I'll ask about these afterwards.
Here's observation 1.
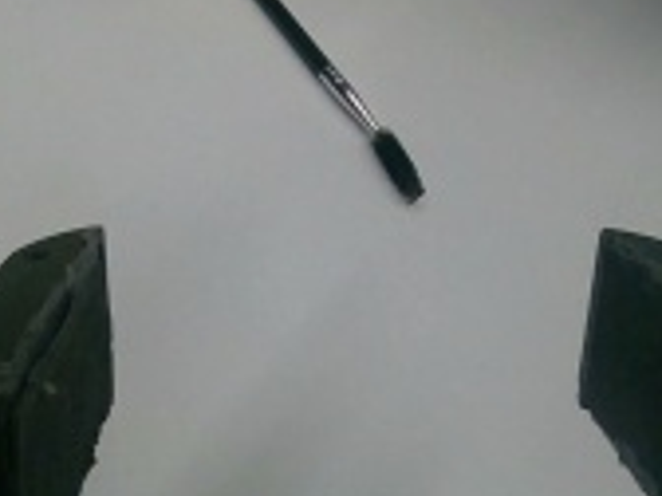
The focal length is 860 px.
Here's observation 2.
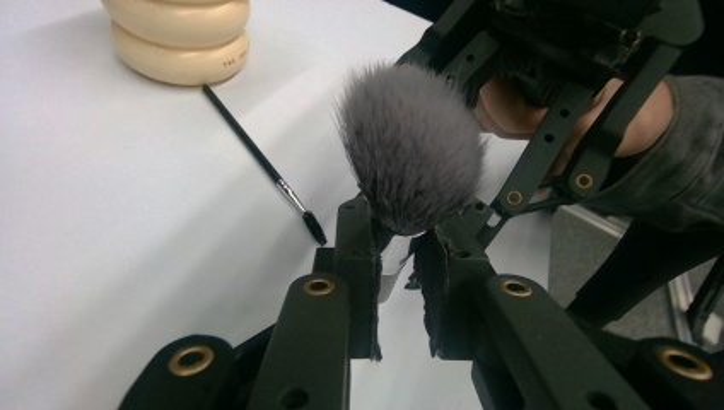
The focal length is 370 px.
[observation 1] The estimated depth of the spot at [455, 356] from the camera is 9.0 in.
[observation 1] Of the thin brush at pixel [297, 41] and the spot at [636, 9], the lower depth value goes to the thin brush at pixel [297, 41].
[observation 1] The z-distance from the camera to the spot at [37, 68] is 10.1 in.
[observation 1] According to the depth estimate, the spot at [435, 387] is 8.7 in from the camera.
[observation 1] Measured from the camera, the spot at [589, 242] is 10.4 in away.
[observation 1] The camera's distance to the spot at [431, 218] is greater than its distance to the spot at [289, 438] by 2.1 in.
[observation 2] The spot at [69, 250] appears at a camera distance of 7.8 in.
